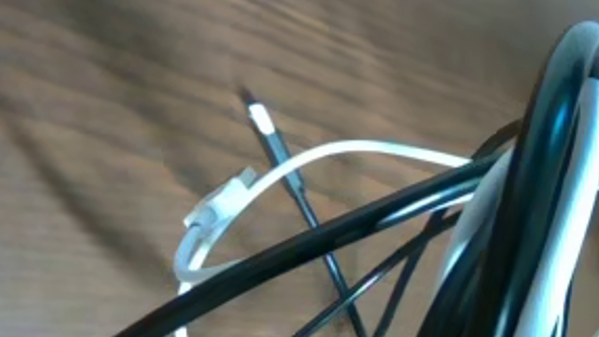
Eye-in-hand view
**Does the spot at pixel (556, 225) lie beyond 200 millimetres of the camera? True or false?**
false

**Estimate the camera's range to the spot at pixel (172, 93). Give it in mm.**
around 284 millimetres

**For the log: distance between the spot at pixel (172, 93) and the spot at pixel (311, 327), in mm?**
around 117 millimetres

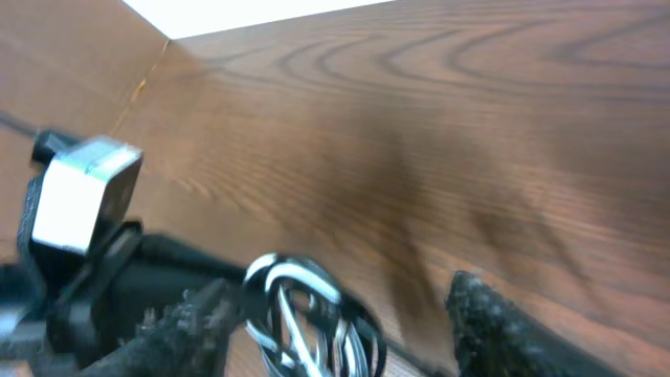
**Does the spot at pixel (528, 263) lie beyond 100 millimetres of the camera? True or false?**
true

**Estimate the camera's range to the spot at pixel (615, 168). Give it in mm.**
around 258 millimetres

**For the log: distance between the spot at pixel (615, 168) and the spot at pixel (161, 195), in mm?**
around 630 millimetres

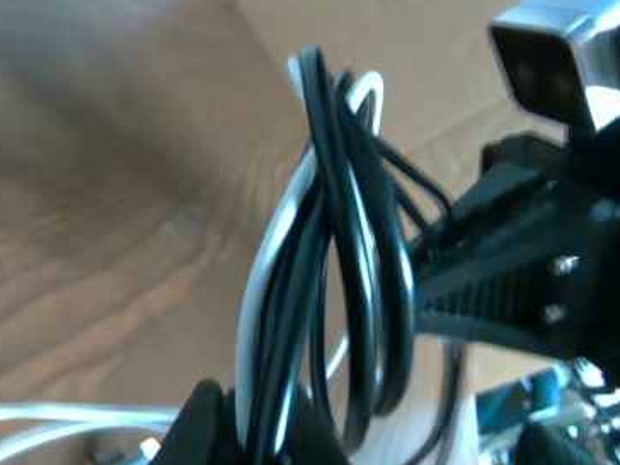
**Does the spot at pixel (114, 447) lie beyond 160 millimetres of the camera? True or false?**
true

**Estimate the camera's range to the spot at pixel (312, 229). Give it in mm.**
around 77 millimetres

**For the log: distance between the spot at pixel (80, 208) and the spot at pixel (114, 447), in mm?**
around 140 millimetres

